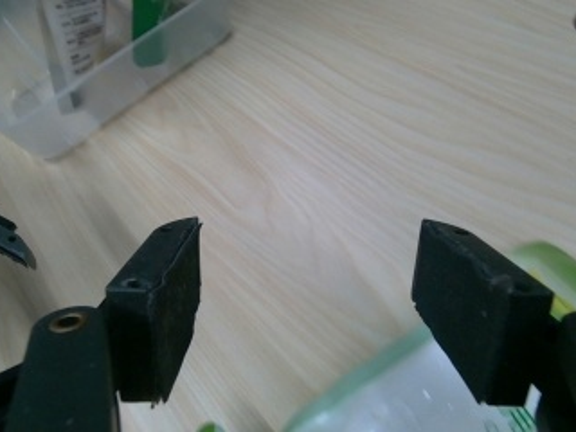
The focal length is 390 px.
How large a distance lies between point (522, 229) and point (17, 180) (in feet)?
1.233

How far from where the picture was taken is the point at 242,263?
0.243 metres

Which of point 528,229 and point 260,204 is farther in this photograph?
point 260,204

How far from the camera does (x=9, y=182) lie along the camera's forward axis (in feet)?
1.052

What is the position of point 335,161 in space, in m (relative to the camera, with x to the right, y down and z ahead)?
(0.032, -0.037, 0.269)

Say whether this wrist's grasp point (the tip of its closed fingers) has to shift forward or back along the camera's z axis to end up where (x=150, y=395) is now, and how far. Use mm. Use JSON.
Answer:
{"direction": "back", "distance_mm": 44}

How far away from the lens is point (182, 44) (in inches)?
13.11

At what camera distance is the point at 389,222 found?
0.238m

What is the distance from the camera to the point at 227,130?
0.304 meters

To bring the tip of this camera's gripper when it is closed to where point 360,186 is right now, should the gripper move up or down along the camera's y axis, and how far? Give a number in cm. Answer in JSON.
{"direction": "up", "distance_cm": 2.8}

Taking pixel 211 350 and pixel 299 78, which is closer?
pixel 211 350

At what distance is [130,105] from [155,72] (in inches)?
1.43

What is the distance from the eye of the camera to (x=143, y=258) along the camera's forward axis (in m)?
0.076

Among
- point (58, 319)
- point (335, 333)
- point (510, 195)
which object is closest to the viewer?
point (58, 319)

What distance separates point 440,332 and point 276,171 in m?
0.197

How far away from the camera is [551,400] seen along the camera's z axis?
0.221 ft

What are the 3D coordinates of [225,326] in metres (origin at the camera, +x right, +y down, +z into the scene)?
(-0.036, 0.064, 0.224)

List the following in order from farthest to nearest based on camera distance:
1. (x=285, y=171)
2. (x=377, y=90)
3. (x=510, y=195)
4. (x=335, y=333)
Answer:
(x=377, y=90) > (x=285, y=171) > (x=510, y=195) > (x=335, y=333)

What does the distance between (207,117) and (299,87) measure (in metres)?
0.078

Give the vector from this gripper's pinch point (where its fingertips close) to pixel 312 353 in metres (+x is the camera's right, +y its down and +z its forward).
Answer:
(0.009, 0.064, 0.095)

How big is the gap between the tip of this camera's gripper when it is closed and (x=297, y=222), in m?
0.138

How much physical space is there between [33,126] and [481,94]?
326 mm

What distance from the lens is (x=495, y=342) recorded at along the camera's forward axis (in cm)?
7.2

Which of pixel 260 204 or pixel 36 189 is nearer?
pixel 260 204

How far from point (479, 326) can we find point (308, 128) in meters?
0.230

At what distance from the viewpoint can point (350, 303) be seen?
0.218 m

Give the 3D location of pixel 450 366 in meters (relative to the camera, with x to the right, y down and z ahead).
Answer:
(0.065, 0.060, 0.159)
